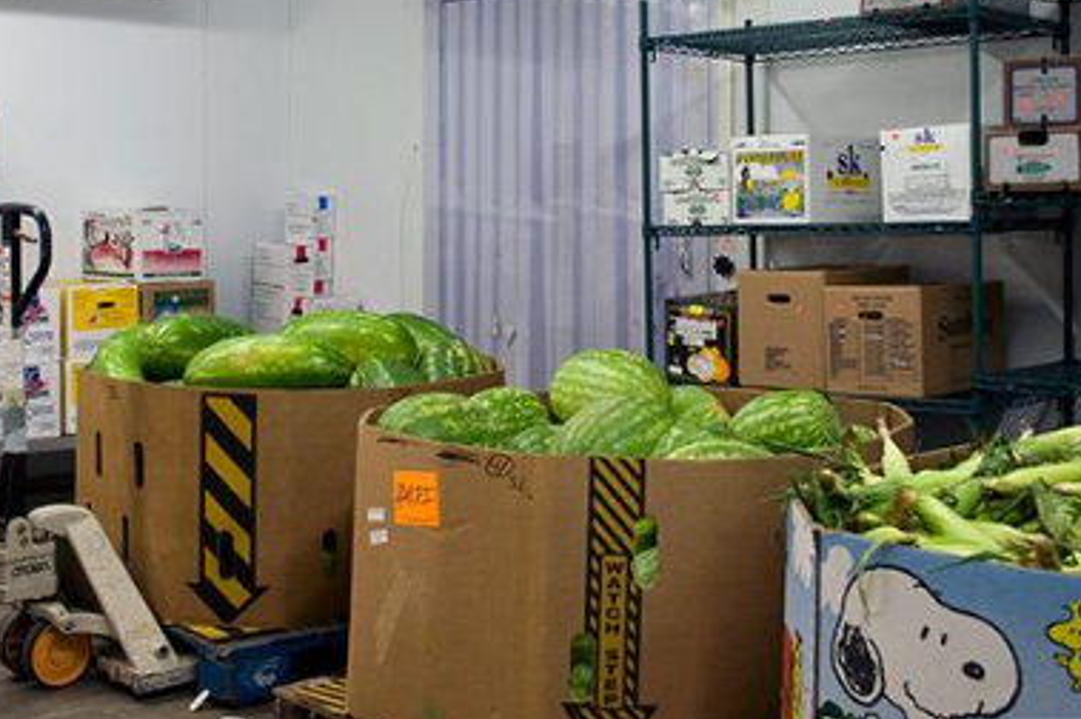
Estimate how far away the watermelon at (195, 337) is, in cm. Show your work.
Endpoints: (148, 379), (233, 320)
Real size ≈ 30.1 cm
Apparent size = √((233 − 148)² + (379 − 320)²) = 103 px
Focal length ≈ 1470 px
Depth = focal length × real size ÷ apparent size = 1470 × 30.1 ÷ 103 = 429.6 cm
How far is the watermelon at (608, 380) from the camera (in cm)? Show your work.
Endpoints: (546, 394), (662, 372)
Real size ≈ 29.1 cm
Apparent size = √((662 − 546)² + (394 − 372)²) = 118 px
Depth = focal length × real size ÷ apparent size = 1470 × 29.1 ÷ 118 = 362.5 cm
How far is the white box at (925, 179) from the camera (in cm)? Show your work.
Endpoints: (928, 124), (928, 223)
Real size ≈ 29.7 cm
Apparent size = 223 − 124 = 99 px
Depth = focal length × real size ÷ apparent size = 1470 × 29.7 ÷ 99 = 441.0 cm
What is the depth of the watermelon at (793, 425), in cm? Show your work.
Endpoints: (730, 422), (842, 422)
Real size ≈ 23.7 cm
Apparent size = 842 − 730 = 112 px
Depth = focal length × real size ÷ apparent size = 1470 × 23.7 ÷ 112 = 311.1 cm
